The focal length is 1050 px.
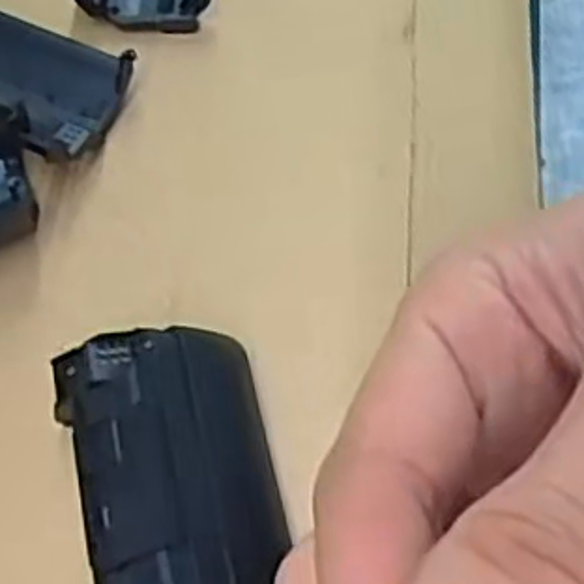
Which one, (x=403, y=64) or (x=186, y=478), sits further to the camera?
(x=403, y=64)

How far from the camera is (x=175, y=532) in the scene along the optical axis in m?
0.229

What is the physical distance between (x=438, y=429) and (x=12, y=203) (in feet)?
0.574

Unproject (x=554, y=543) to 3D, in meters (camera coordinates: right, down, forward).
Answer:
(0.030, 0.028, 0.122)

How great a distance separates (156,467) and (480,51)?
0.582 ft

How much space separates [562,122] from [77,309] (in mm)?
150

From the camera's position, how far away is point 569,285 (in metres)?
0.154

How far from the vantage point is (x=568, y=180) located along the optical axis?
0.979 feet

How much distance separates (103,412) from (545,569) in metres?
0.144

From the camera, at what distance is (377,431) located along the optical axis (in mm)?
152

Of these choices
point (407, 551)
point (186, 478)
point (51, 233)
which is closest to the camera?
point (407, 551)

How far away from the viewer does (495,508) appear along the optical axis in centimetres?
12.8

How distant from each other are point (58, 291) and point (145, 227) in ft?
0.095

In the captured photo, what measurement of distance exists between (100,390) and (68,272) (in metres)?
0.048

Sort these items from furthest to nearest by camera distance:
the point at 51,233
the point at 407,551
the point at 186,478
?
the point at 51,233 → the point at 186,478 → the point at 407,551

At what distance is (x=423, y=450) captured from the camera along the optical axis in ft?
0.494

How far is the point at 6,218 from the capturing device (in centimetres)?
28.9

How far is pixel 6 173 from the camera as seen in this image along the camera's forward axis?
29.4cm

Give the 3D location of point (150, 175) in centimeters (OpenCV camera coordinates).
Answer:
(-4.1, -3.4, 29.8)

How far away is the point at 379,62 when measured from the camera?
0.311 m

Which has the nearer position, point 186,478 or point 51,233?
point 186,478

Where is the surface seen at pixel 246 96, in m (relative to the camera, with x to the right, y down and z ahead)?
(-0.014, -0.059, 0.312)
